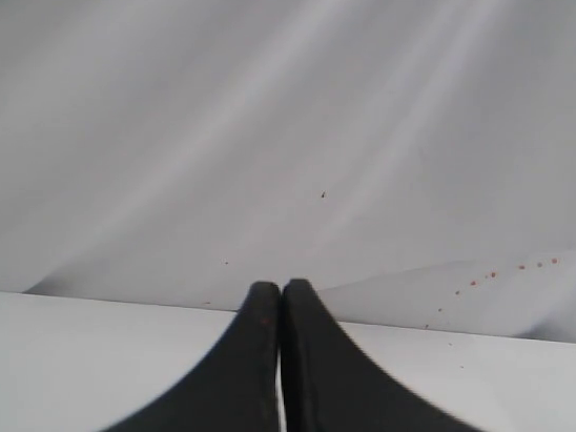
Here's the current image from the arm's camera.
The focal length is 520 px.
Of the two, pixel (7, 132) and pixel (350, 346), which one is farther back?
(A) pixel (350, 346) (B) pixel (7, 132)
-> (B) pixel (7, 132)
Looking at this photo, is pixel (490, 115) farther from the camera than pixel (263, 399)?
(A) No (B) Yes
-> (B) Yes
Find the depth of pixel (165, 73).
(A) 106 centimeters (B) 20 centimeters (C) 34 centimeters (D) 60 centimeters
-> (D) 60 centimeters
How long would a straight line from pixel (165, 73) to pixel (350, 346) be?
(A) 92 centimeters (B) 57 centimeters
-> (B) 57 centimeters
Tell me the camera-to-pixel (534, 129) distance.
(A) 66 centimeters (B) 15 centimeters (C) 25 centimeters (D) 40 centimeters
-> (A) 66 centimeters
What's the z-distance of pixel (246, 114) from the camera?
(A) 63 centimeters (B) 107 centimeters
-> (A) 63 centimeters
